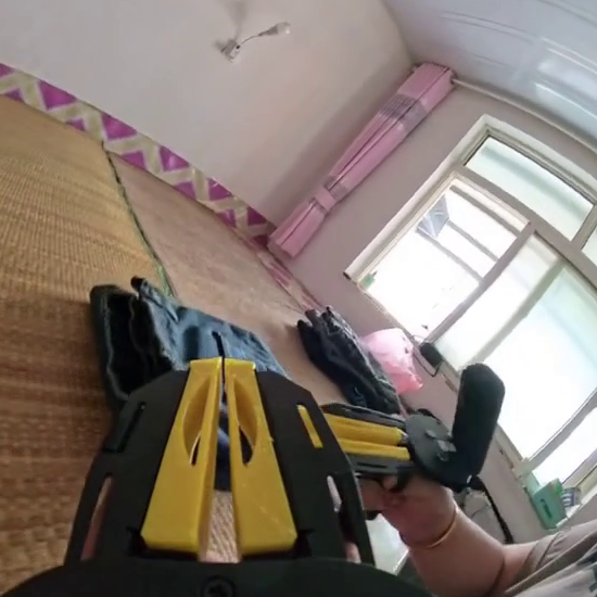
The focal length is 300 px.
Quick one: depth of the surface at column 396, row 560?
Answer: about 36.2 centimetres
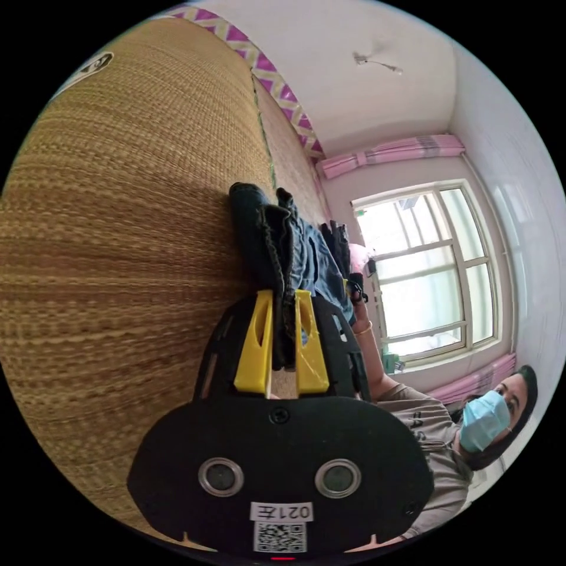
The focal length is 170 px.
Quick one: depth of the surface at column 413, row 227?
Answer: about 148.5 centimetres
